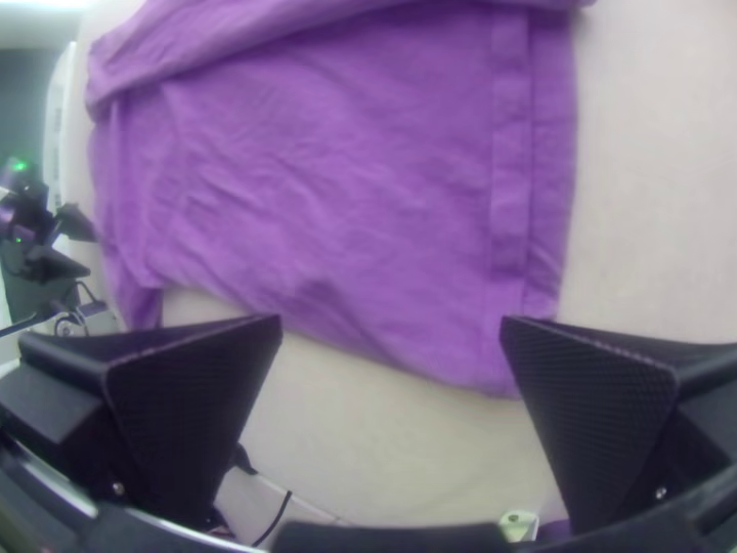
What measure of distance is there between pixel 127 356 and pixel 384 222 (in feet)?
0.488

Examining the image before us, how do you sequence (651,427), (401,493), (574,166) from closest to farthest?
(651,427) → (574,166) → (401,493)

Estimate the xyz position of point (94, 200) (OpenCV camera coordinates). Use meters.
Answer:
(-0.430, -0.101, 0.415)

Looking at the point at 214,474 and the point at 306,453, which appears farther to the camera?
the point at 306,453

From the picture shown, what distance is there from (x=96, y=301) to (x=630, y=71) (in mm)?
739

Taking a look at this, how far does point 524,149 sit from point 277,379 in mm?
242

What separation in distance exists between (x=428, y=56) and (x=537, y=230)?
0.102 m

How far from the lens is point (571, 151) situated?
0.131 m

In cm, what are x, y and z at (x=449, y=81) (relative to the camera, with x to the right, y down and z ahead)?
(3.9, -9.4, 14.8)

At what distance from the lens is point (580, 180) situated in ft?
0.437

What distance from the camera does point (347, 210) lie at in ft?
0.623

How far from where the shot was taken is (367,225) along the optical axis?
0.607ft

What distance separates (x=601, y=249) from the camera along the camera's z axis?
137 mm

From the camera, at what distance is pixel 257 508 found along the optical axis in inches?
16.18

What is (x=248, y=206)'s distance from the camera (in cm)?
22.9

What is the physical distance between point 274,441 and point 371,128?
0.292m

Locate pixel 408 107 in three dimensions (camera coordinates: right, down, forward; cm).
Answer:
(2.0, -8.5, 16.2)

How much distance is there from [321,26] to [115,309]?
0.531m

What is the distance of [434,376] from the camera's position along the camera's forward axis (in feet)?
0.597

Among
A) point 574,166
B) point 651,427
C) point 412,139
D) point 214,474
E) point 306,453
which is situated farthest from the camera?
point 306,453

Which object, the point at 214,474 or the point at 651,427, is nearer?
the point at 651,427

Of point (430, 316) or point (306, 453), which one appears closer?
point (430, 316)

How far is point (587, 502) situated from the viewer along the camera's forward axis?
59 millimetres
